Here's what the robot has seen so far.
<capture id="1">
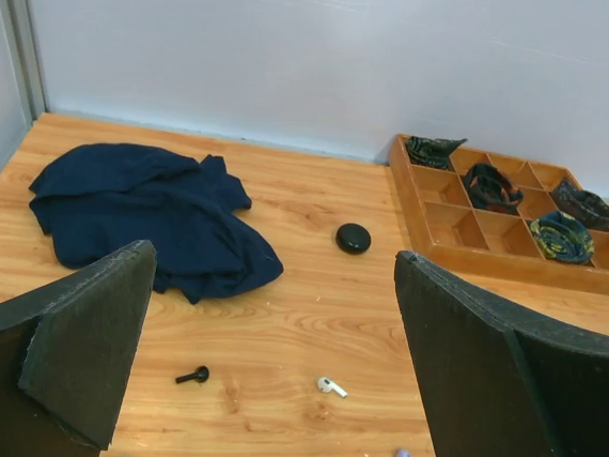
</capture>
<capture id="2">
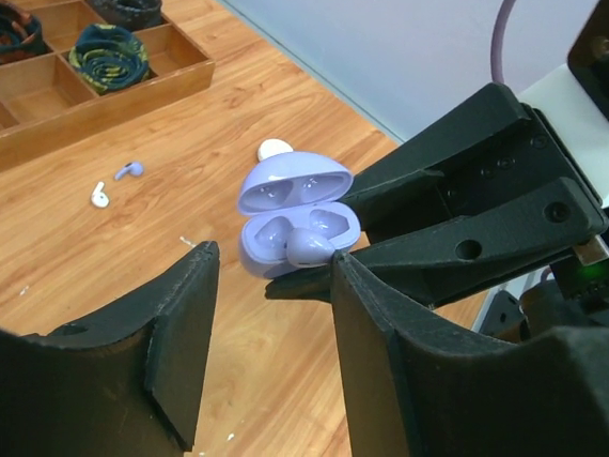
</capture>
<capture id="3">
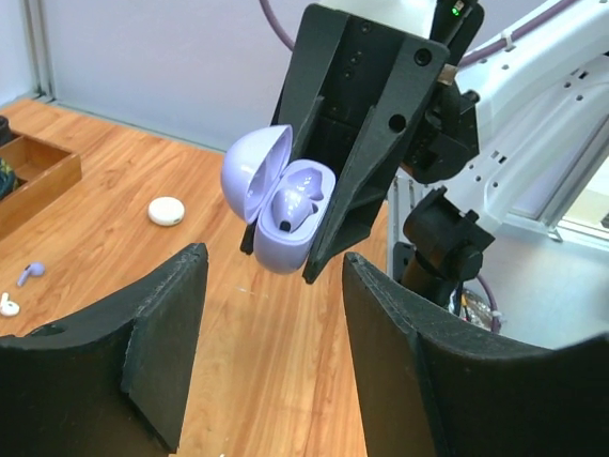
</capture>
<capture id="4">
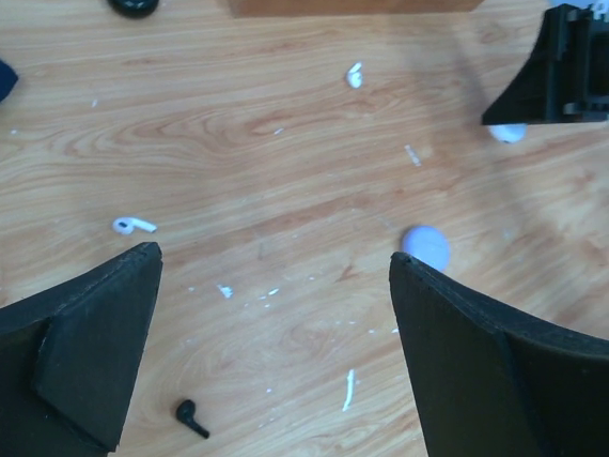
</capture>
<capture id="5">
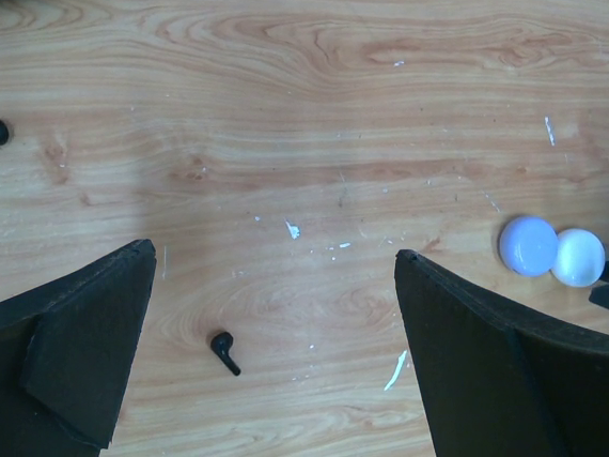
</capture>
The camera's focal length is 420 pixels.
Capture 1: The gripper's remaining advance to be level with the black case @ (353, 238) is 25 cm.
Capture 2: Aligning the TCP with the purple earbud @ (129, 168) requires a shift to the left.
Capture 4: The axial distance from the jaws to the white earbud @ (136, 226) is 12 cm.
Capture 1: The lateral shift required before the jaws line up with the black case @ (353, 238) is 11 cm to the right.
